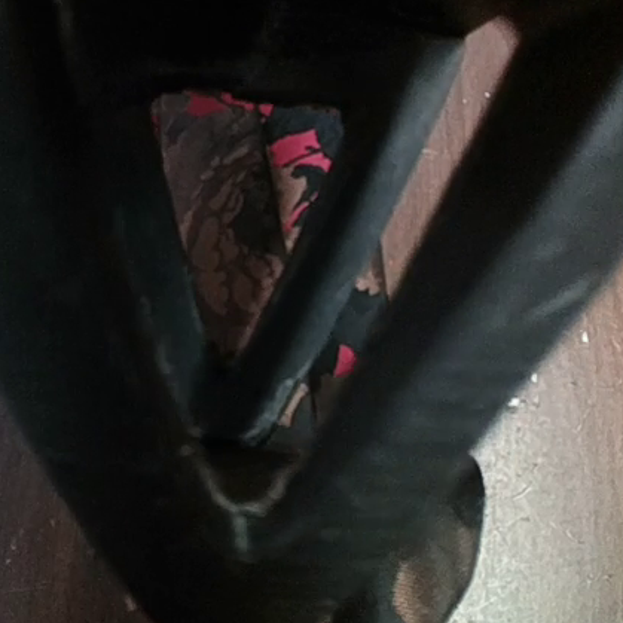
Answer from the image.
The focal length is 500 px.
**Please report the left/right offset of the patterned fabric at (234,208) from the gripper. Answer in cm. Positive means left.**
1.5

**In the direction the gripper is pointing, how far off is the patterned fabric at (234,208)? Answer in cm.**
6.6

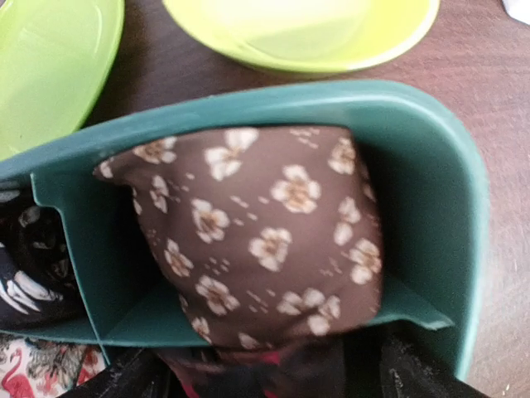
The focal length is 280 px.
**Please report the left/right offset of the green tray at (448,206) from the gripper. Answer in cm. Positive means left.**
-4.7

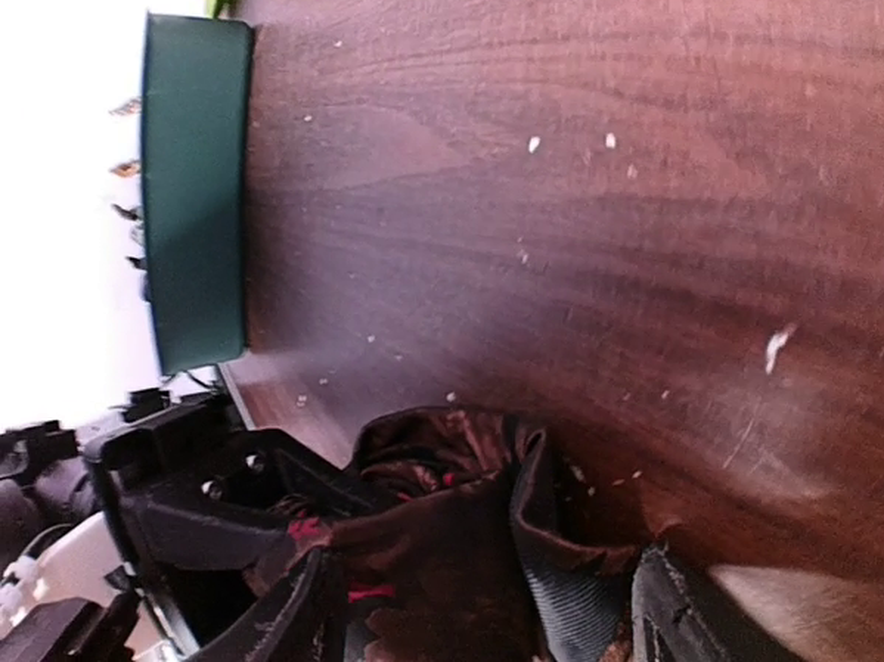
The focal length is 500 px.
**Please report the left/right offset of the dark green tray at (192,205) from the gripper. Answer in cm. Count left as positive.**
21.7

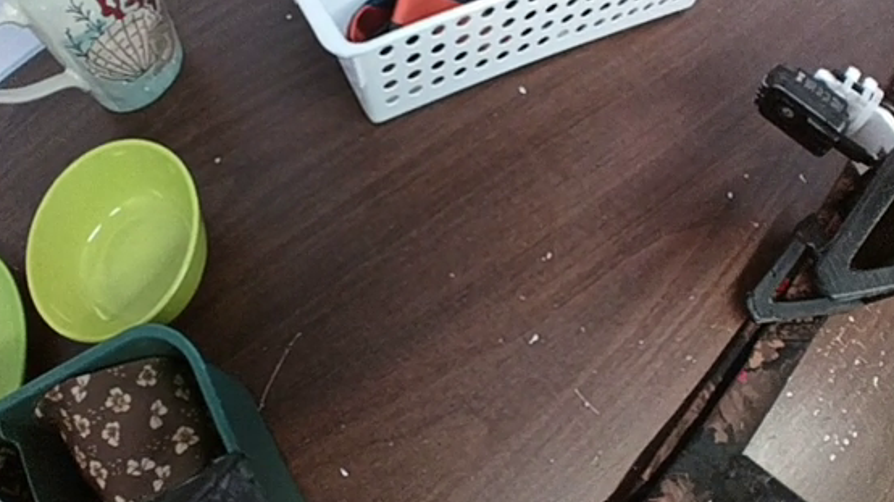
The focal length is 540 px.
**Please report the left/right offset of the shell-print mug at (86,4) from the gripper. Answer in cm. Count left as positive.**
22.1

